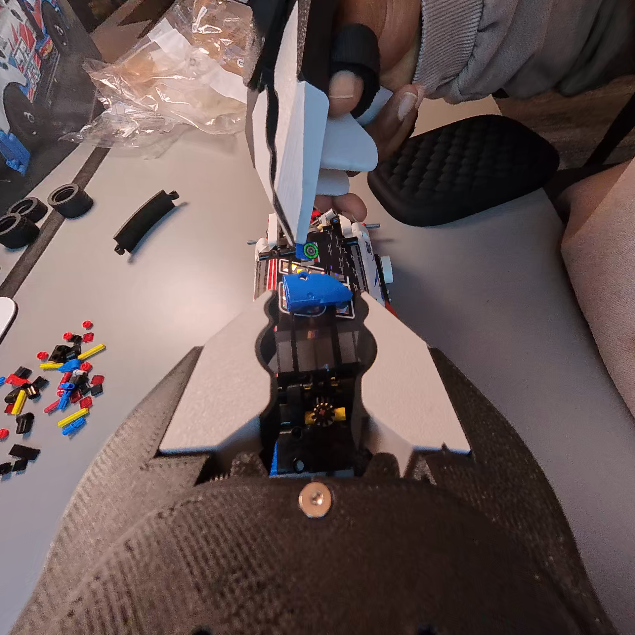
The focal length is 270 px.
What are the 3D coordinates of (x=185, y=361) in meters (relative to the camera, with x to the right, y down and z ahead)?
(-0.043, 0.014, 0.087)

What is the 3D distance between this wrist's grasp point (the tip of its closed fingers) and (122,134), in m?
0.494

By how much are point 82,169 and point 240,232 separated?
0.330 metres

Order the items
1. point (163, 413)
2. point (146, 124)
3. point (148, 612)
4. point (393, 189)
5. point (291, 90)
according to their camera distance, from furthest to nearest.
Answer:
1. point (146, 124)
2. point (393, 189)
3. point (291, 90)
4. point (163, 413)
5. point (148, 612)

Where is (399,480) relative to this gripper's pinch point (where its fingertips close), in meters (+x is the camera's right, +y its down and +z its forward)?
(0.017, 0.047, -0.099)

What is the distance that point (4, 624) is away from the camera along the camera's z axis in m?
0.167

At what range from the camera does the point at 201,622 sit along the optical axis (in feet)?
0.122

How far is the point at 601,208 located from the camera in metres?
0.196

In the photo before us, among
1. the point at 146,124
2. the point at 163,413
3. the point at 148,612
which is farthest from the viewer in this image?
the point at 146,124

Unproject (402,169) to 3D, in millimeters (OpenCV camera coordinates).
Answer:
(91, -159, 286)

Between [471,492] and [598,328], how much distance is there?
22.5 centimetres

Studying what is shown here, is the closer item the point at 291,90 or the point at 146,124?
the point at 291,90

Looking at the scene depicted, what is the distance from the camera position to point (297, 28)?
11.6 centimetres

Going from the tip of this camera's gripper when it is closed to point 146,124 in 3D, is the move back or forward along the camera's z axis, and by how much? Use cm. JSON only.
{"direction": "forward", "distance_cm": 25.5}

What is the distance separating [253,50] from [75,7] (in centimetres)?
91.3

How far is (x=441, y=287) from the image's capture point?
237 millimetres

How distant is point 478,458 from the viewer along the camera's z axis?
2.40 inches

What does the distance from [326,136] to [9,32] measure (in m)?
0.559

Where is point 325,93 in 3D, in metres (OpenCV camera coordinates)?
(0.004, -0.099, 0.117)

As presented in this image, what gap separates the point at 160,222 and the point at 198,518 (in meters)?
0.367

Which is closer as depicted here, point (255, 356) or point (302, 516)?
point (302, 516)

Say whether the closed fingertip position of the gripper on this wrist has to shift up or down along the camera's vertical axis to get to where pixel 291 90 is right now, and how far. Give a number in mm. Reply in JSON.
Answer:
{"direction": "up", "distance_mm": 85}

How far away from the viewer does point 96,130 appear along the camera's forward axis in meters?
0.433

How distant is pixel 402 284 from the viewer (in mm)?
244

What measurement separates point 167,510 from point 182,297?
0.255 m

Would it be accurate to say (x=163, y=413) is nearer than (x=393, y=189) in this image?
Yes

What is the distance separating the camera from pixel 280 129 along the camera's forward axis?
0.125 meters
